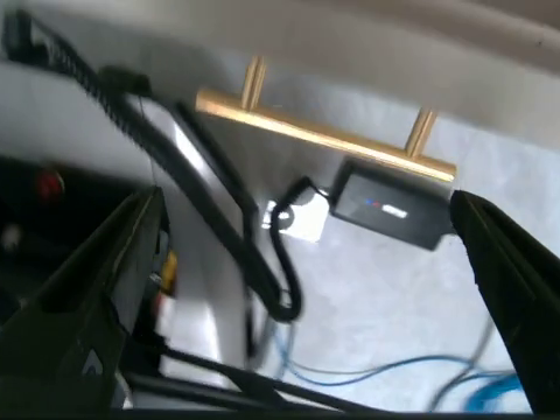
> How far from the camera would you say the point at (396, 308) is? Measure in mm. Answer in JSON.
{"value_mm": 767}
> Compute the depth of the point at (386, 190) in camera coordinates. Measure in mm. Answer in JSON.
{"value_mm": 629}
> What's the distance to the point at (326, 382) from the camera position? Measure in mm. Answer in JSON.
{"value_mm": 865}
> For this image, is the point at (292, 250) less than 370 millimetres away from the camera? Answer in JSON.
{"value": false}
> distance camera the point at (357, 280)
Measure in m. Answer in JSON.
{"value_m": 0.739}
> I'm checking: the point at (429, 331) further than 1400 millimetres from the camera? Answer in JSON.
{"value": false}
